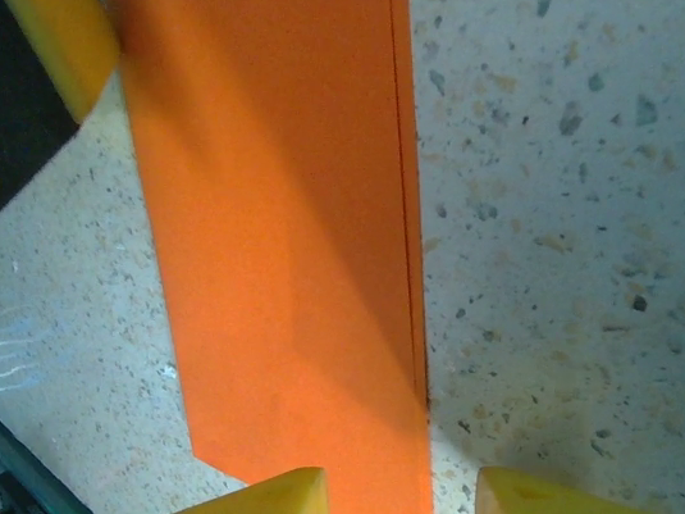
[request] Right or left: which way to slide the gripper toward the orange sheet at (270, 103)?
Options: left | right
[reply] left
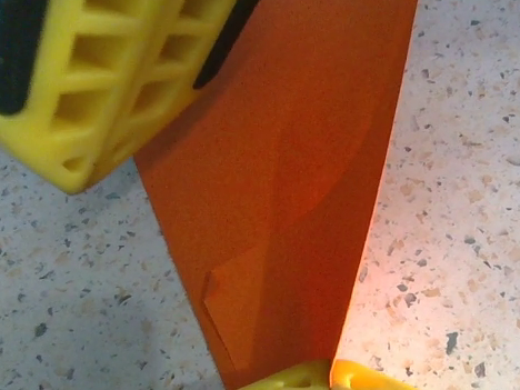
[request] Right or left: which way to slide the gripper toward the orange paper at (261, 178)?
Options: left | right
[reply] left
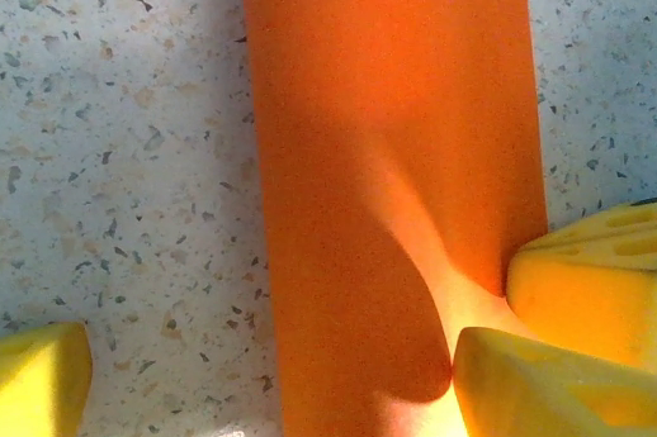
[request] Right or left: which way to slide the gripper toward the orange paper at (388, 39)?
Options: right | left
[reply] right
